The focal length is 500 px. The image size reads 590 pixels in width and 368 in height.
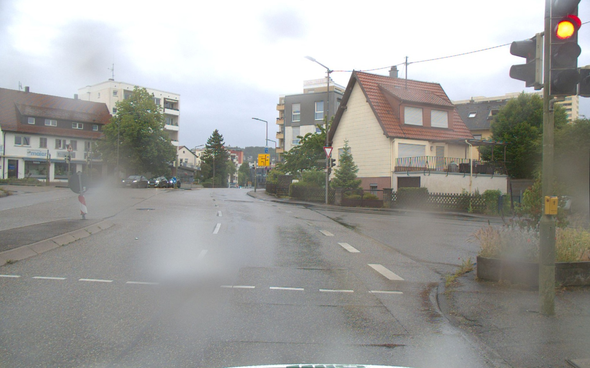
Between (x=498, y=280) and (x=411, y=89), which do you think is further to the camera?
(x=411, y=89)

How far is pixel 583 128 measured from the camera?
2898 cm

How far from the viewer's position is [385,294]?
6.77 m

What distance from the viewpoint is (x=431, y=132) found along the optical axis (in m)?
34.9

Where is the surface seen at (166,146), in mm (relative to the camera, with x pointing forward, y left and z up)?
(74252, 19905, 4895)

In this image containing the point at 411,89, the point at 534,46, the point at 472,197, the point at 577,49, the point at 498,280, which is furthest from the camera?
the point at 411,89

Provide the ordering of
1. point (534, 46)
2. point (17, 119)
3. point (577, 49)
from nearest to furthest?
1. point (577, 49)
2. point (534, 46)
3. point (17, 119)

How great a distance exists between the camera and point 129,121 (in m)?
68.8

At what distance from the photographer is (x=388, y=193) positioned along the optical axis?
94.8ft

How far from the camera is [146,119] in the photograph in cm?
7176

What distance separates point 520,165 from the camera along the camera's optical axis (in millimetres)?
40923

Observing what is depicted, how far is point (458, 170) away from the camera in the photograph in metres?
35.1

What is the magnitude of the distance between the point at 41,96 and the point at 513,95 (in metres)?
66.3

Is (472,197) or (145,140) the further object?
(145,140)

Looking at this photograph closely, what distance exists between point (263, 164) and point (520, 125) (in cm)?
3189

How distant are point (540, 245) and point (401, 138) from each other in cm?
2573

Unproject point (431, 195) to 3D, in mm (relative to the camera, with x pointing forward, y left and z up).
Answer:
(27285, -7257, -742)

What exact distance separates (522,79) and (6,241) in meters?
9.49

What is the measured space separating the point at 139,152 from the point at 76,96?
16.8 m

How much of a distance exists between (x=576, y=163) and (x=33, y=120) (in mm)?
68945

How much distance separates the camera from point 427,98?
118 ft

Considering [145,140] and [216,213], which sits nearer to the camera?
[216,213]

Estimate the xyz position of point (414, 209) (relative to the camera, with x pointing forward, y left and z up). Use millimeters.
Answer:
(26630, -6147, -1486)
